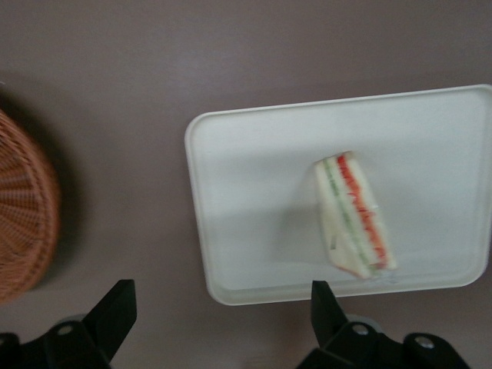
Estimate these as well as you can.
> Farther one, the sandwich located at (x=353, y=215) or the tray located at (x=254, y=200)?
The tray.
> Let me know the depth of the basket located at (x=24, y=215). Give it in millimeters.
382 mm.
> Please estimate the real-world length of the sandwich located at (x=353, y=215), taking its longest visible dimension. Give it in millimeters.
146 mm.
